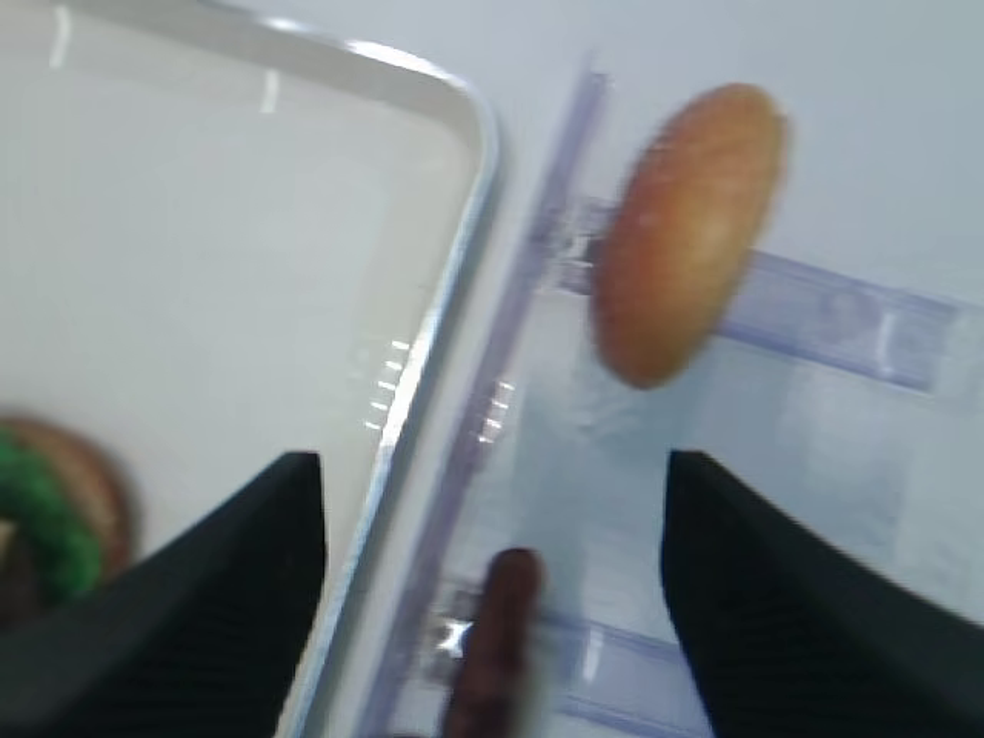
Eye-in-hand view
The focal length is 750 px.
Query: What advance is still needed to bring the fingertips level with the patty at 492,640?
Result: 9.1 cm
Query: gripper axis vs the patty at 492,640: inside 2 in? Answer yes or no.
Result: no
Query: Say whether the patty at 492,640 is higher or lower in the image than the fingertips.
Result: lower
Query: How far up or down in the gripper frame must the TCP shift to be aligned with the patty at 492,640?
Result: 11.4 cm down
